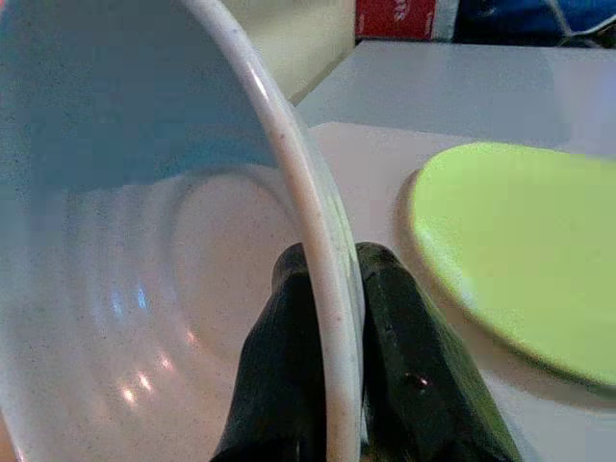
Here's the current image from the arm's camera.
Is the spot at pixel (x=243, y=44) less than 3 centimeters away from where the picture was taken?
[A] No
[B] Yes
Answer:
A
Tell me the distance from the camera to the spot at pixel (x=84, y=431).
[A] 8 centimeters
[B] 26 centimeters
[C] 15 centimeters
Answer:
C
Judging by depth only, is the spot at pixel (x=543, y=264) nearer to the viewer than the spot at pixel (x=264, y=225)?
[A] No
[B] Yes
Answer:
A
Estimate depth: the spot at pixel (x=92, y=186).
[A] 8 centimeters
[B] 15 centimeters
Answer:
B
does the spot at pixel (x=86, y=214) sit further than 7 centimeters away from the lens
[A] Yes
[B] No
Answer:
A
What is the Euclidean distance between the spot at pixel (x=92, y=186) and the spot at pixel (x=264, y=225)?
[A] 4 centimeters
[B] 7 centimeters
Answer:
B
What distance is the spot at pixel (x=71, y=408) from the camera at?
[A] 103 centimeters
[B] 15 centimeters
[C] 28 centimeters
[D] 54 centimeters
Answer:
B
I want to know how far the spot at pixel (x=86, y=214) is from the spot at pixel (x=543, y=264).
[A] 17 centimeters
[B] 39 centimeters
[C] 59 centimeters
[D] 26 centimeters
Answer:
D
